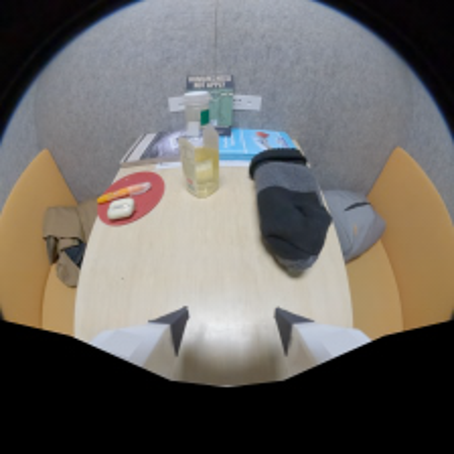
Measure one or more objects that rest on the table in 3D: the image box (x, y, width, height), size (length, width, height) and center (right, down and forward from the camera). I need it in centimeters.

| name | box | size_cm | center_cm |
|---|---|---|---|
| black and gray sock | [249, 148, 81, 126] | [24.7, 12.0, 7.4] | [10.9, -4.2, 29.5] |

